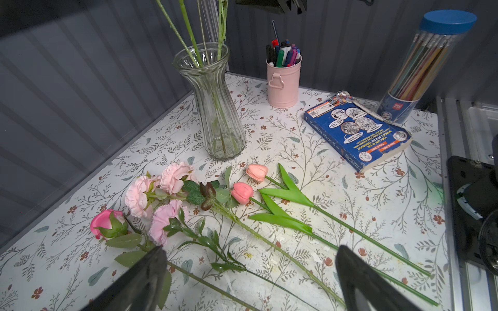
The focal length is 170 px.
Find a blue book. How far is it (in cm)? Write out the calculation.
Position in the image: (367, 139)
Edge pixels: (328, 98), (389, 157)
Size in the image = √((389 − 328)² + (157 − 98)²) = 85 px
Physical size ≈ 19.7 cm
Distance = focal length × physical size ÷ size in the image = 170 × 19.7 ÷ 85 = 39.4 cm
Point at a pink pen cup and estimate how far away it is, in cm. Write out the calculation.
Position in the image: (282, 77)
Edge pixels: (284, 67), (285, 108)
Size in the image = √((285 − 284)² + (108 − 67)²) = 41 px
Physical size ≈ 10.6 cm
Distance = focal length × physical size ÷ size in the image = 170 × 10.6 ÷ 41 = 44.0 cm
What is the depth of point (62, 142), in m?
0.405
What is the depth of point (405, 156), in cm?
37.2
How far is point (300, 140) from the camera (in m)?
0.434
